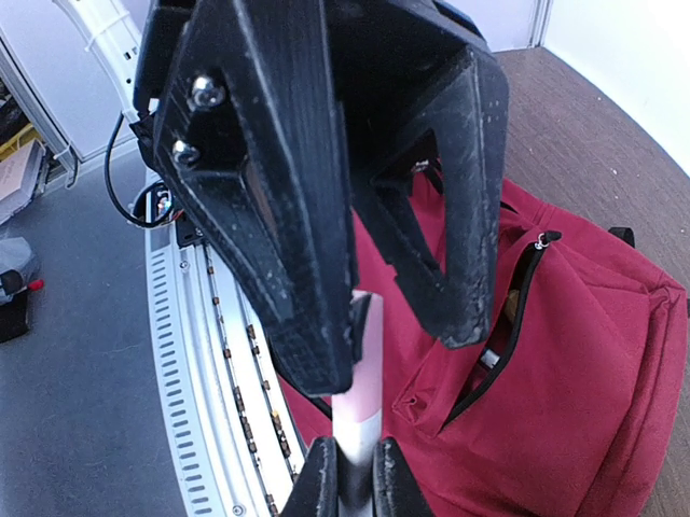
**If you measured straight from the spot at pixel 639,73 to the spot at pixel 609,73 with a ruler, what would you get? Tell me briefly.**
Just about 76 mm.

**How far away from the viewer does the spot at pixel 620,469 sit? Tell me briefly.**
Estimated at 214 mm.

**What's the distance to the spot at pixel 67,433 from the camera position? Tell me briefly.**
About 293 mm.

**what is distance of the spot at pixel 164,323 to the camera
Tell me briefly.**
Somewhere near 363 mm.

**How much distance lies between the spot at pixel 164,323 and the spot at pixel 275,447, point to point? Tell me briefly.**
roughly 182 mm

